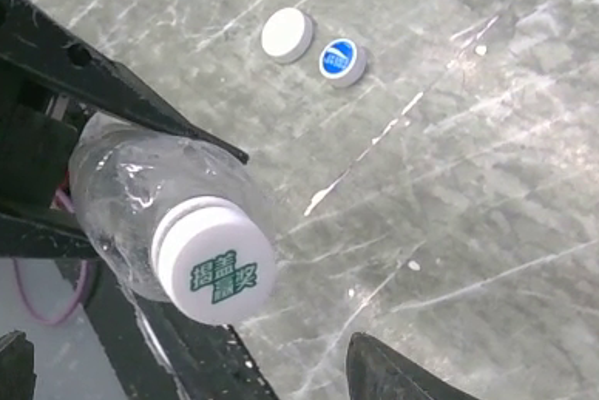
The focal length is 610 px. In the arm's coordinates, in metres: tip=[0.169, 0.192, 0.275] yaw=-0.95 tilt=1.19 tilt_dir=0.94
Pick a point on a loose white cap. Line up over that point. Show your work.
Loose white cap: at (289, 37)
Going straight down, the gripper lands at: (491, 372)
Offset right in the image ≈ -0.118 m
Offset up in the image ≈ 0.254 m
Image right, in the arm's axes = (cos(yaw), sin(yaw)) = (cos(-0.95), sin(-0.95)) = (0.582, -0.813)
Image up, in the arm's axes = (-sin(yaw), cos(yaw)) = (0.813, 0.582)
Move = offset right · image right + offset up · image up = -0.118 · (0.582, -0.813) + 0.254 · (0.813, 0.582) = (0.138, 0.244) m
Goal = tip + move = (0.169, 0.192) + (0.138, 0.244) = (0.307, 0.436) m
Length of the move = √(0.138² + 0.244²) = 0.280 m
Lined up before moving (within 0.02 m)? 0.280 ≥ 0.02, so no
